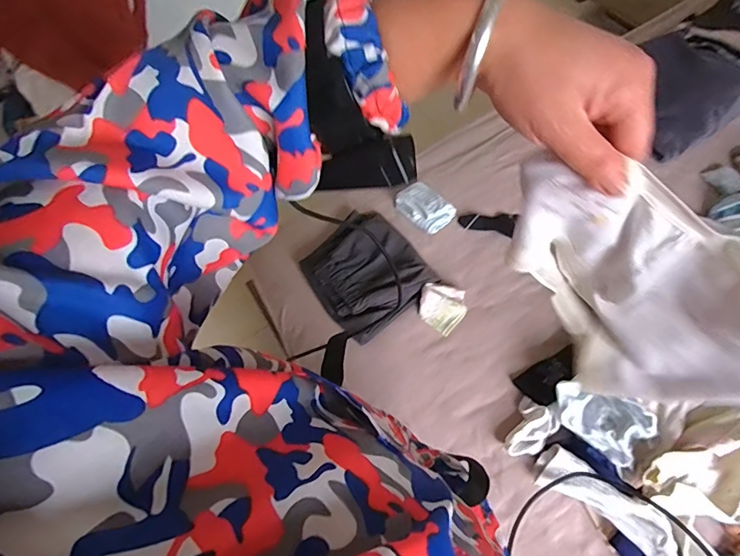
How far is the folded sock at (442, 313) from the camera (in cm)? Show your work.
Edges: (443, 284), (443, 336)
Actual size ≈ 10.9 cm
Apparent size = 336 - 284 = 52 px
Focal length ≈ 450 px
Distance = focal length * actual size / apparent size = 450 * 10.9 / 52 = 94.3 cm
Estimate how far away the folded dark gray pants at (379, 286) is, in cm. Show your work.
Edges: (341, 221), (416, 303)
Actual size ≈ 24.1 cm
Apparent size = sqrt((416 - 341)^2 + (303 - 221)^2) = 111 px
Distance = focal length * actual size / apparent size = 450 * 24.1 / 111 = 97.7 cm
